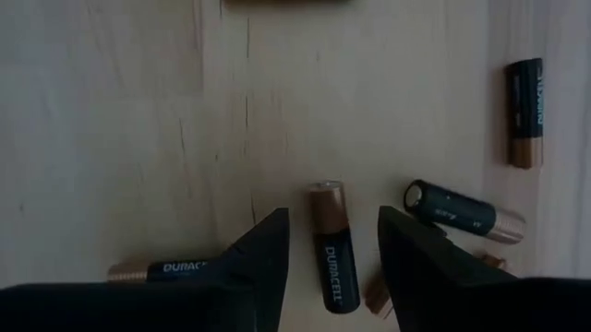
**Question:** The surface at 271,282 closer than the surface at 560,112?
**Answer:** Yes.

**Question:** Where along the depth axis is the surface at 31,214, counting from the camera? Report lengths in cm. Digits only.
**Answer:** 10.0

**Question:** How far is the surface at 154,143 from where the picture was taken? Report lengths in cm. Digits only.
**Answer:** 10.3

